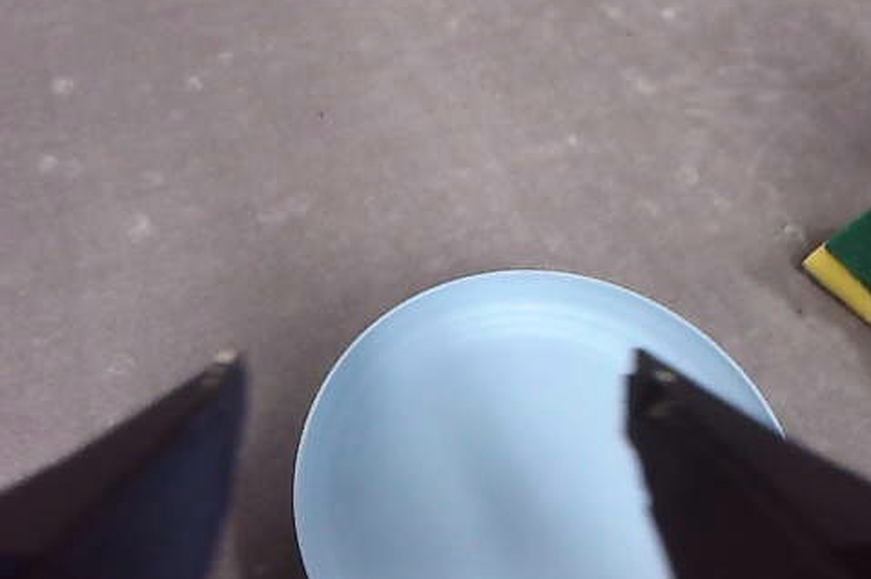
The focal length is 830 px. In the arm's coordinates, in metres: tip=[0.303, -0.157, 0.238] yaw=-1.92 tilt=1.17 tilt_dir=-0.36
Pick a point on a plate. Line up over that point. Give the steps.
Plate: pixel (532, 467)
Where the gripper would land: below the image
Offset right in the image ≈ 0.044 m
Offset up in the image ≈ 0.107 m
Image right, in the arm's axes = (cos(yaw), sin(yaw)) = (cos(-1.92), sin(-1.92)) = (-0.342, -0.940)
Image up, in the arm's axes = (-sin(yaw), cos(yaw)) = (0.940, -0.342)
Move = offset right · image right + offset up · image up = 0.044 · (-0.342, -0.940) + 0.107 · (0.940, -0.342) = (0.086, -0.078) m
Target = tip + move = (0.303, -0.157) + (0.086, -0.078) = (0.389, -0.235) m
Length of the move = √(0.086² + (-0.078)²) = 0.116 m
Lined up already (within 0.02 m)? 0.116 ≥ 0.02, so no
